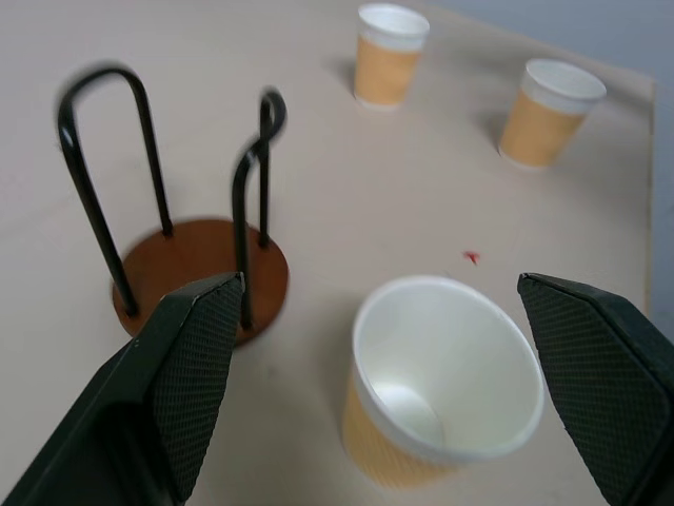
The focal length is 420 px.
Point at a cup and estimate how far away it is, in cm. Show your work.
Location: (394, 32)
Edge pixels: (357, 55), (417, 59)
Size in the image = √((417 − 357)² + (59 − 55)²) = 60 px
Actual size ≈ 5.9 cm
Distance = focal length × actual size ÷ size in the image = 420 × 5.9 ÷ 60 = 41.3 cm
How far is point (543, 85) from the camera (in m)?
0.349
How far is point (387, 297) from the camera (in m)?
0.182
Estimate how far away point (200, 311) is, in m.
0.077
